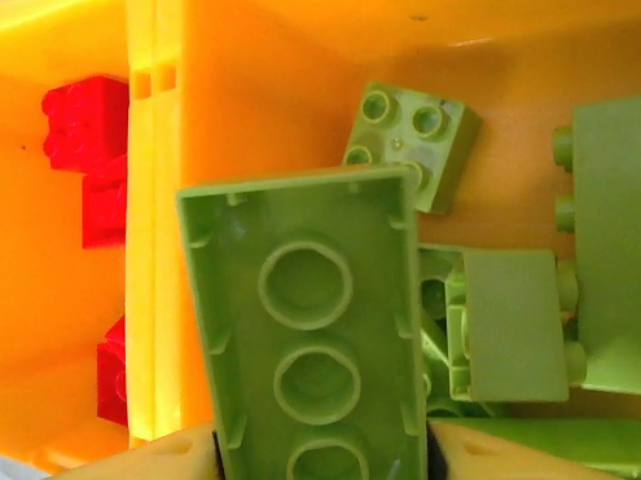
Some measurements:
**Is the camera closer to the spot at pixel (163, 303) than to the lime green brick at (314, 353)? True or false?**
False

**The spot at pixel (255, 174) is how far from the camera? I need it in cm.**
Estimated at 13 centimetres.

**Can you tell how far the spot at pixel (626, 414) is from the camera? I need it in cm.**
It's roughly 13 centimetres from the lens.

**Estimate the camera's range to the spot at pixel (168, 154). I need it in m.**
Estimated at 0.11 metres.

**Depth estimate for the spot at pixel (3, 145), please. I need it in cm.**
It's roughly 19 centimetres from the lens.

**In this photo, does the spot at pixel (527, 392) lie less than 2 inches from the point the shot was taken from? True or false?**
False

